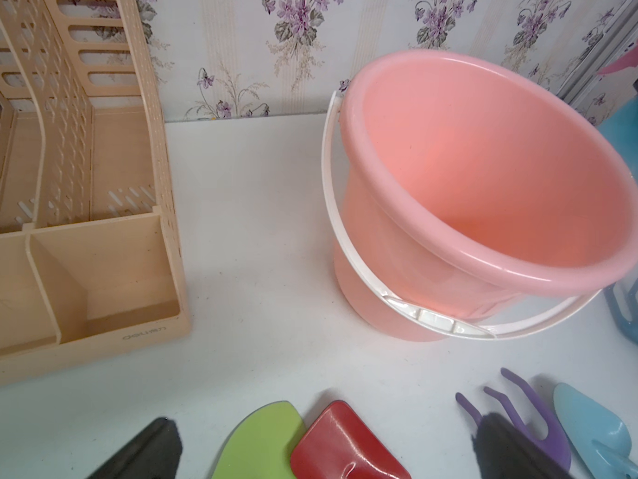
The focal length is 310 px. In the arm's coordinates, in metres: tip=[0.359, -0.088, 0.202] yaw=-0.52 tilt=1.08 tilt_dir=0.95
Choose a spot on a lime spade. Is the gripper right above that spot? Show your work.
Lime spade: at (251, 474)
Spot straight below the gripper: (287, 462)
Offset right in the picture ~ -0.026 m
Offset up in the picture ~ -0.007 m
Picture right, in the arm's axes = (cos(yaw), sin(yaw)) = (cos(-0.52), sin(-0.52)) = (0.868, -0.497)
Picture up, in the arm's axes = (-sin(yaw), cos(yaw)) = (0.497, 0.868)
Move = offset right * picture right + offset up * picture up = -0.026 * (0.868, -0.497) + (-0.007) * (0.497, 0.868) = (-0.026, 0.007) m
Target = tip + move = (0.359, -0.088) + (-0.026, 0.007) = (0.333, -0.081) m
Length of the move = sqrt((-0.026)**2 + 0.007**2) = 0.027 m
Lined up (within 0.02 m)? 0.027 >= 0.02, so no
